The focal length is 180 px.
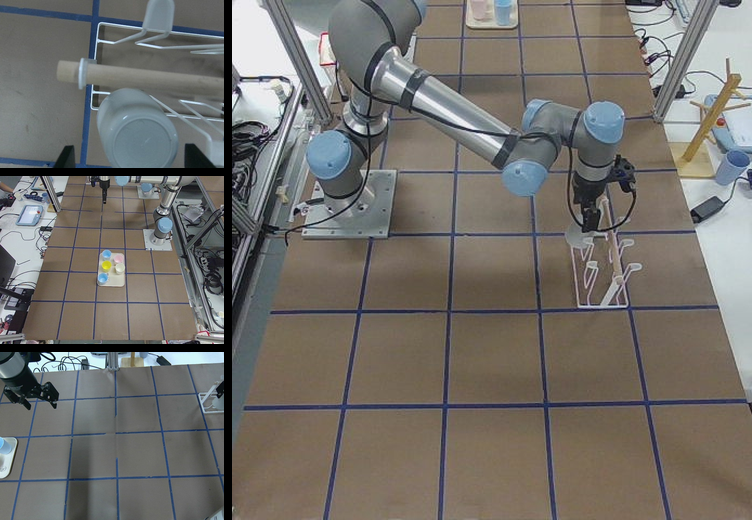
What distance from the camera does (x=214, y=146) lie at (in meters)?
0.138

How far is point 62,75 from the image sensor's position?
0.111m

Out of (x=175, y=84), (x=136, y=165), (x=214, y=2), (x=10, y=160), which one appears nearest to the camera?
(x=175, y=84)

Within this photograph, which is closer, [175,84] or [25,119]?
[175,84]

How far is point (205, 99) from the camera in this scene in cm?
29.4

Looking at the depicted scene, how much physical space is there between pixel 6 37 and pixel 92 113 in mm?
177

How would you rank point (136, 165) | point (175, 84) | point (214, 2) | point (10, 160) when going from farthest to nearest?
point (10, 160) > point (214, 2) > point (136, 165) > point (175, 84)

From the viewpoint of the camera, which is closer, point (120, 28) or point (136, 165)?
point (136, 165)

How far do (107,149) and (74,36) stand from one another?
0.196m

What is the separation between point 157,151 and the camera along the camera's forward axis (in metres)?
0.134

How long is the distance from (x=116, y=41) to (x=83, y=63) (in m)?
0.178

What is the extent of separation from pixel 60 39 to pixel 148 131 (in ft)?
0.681

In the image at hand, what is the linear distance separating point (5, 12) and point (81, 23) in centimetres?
11.5

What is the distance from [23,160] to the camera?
0.299m

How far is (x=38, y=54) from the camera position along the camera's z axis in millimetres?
280

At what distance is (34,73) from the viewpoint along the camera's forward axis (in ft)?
0.929

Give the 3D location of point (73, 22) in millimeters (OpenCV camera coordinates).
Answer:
(-58, -94, 276)

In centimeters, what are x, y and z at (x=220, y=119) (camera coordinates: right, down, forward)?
(17.9, 5.9, 29.6)

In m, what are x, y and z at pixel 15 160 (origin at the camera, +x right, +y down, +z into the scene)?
(-0.158, 0.125, 0.298)

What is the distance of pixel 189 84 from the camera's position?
0.113 metres

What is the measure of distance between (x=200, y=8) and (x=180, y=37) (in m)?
0.054

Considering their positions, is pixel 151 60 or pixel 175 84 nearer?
pixel 175 84

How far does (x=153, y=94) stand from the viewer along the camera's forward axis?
0.952ft
